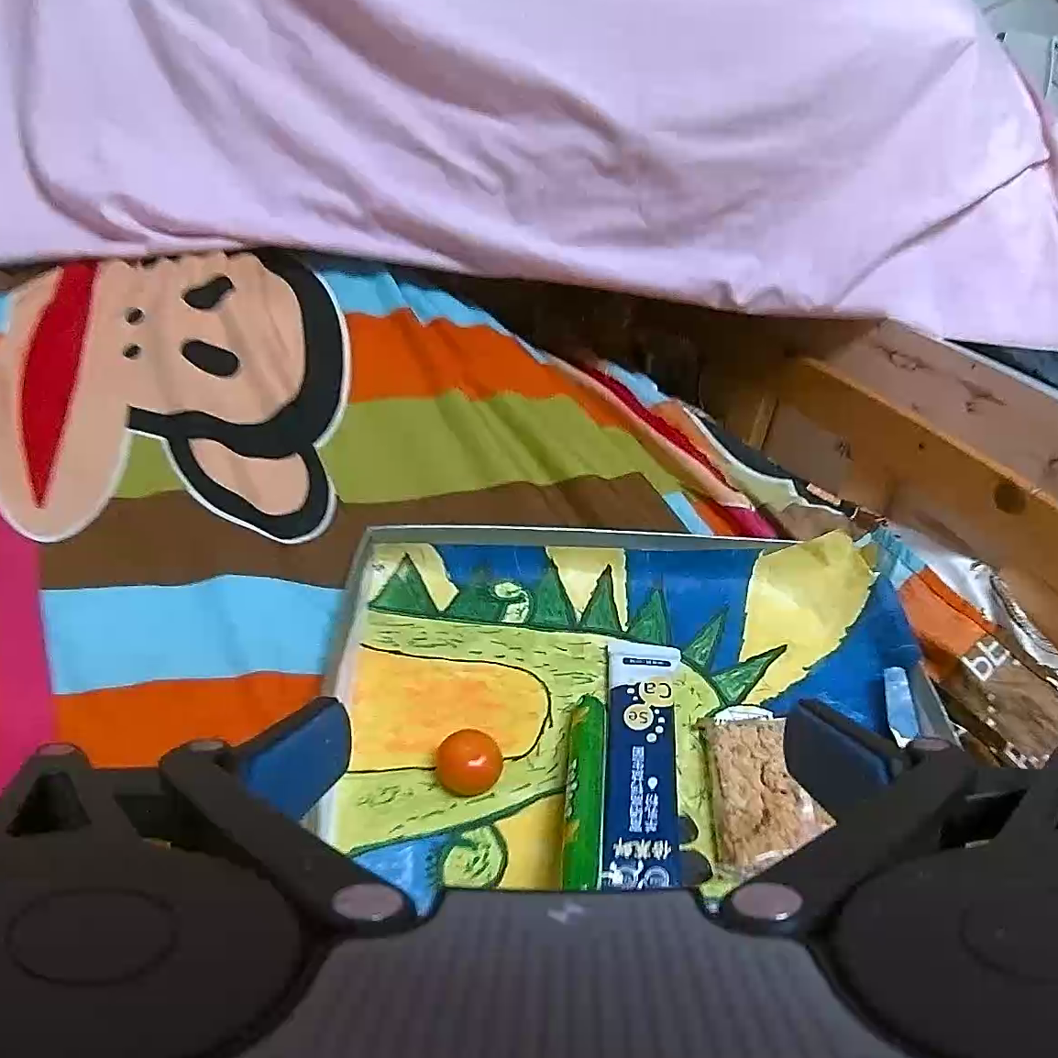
1. From this photo, how wide is the orange ball at [468, 758]?
3.4 centimeters
2. distance camera the orange ball at [468, 758]
33.0 centimeters
